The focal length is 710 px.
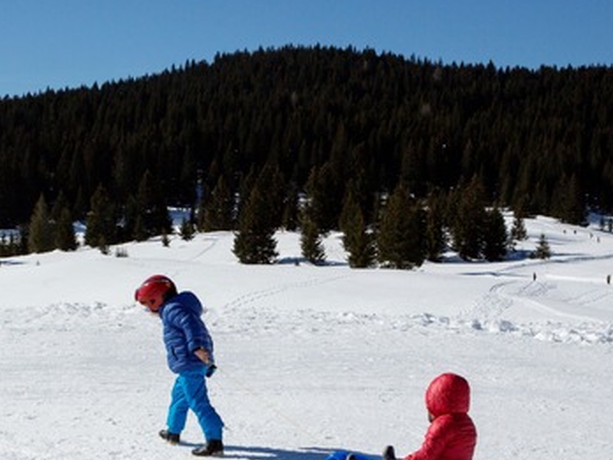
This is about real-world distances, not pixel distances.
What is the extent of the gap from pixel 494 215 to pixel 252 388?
61.4 meters

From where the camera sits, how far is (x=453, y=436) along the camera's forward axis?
5.22 m

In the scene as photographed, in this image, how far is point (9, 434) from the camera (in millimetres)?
6837

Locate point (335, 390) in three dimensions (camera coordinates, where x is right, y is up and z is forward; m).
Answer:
(0.39, -2.18, 9.54)

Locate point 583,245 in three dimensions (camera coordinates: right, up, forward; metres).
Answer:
(29.39, -1.75, 75.67)

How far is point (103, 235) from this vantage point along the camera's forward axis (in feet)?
253

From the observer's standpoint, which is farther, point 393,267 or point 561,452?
point 393,267

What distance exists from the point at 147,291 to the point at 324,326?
863 cm

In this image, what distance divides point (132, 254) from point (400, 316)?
49.5 m

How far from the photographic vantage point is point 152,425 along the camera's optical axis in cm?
732

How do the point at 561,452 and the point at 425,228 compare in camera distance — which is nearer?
the point at 561,452

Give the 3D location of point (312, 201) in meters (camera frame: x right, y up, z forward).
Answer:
(0.68, 3.09, 80.35)

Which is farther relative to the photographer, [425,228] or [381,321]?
[425,228]

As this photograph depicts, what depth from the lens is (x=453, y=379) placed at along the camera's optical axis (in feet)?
17.2

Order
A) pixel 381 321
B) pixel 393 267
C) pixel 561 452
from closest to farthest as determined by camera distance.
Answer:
pixel 561 452 → pixel 381 321 → pixel 393 267

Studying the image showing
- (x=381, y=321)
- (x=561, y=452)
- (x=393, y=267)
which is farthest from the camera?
(x=393, y=267)

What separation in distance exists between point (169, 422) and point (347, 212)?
6048 cm

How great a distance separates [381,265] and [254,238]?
34.3 feet

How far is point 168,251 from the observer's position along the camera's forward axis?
212 feet

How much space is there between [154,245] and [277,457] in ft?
216

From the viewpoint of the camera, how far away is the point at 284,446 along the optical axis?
673 cm

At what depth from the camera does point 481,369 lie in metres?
11.2

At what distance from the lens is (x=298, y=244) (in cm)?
7044
